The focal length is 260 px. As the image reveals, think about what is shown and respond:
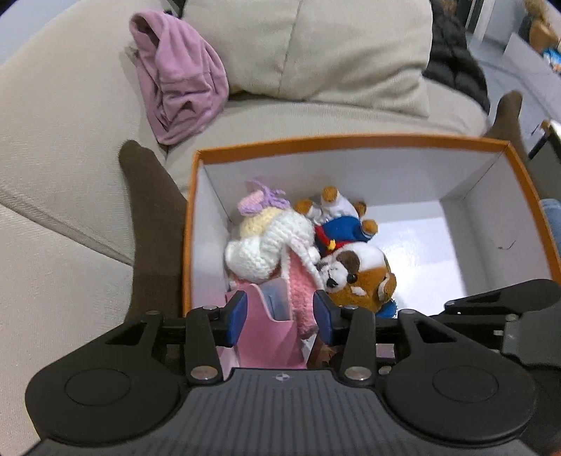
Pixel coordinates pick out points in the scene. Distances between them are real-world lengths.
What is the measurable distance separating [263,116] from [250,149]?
0.188 m

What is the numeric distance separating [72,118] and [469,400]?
0.371m

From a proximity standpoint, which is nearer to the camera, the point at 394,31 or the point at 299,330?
the point at 299,330

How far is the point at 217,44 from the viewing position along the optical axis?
0.293 metres

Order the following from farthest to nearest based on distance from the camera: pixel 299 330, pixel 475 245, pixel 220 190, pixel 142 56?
pixel 142 56 → pixel 475 245 → pixel 220 190 → pixel 299 330

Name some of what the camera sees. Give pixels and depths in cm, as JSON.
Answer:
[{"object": "purple cloth", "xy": [178, 81], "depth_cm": 27.5}, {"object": "beige cushion", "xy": [315, 49], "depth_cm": 29.0}, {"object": "orange box", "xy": [350, 142], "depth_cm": 18.1}, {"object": "white crocheted bunny", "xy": [266, 242], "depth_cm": 18.5}, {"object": "brown plush dog", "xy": [361, 277], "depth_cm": 18.8}, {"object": "box floor", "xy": [420, 253], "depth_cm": 25.0}]

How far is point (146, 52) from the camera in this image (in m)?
0.273

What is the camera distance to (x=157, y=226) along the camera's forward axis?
248mm

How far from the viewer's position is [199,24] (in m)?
0.283

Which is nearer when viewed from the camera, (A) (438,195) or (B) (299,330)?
(B) (299,330)

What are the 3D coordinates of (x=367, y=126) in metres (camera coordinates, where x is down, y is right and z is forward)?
(-0.144, 0.115, 0.319)

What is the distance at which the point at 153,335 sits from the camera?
0.074 metres

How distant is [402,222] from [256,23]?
1.073 feet

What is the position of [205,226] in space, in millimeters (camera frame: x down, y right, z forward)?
(-5, -54, 181)

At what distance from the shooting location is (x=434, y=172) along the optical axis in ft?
0.713

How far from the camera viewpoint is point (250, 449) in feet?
0.121

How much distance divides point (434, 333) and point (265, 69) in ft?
1.177

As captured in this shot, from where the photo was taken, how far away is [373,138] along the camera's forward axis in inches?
7.00
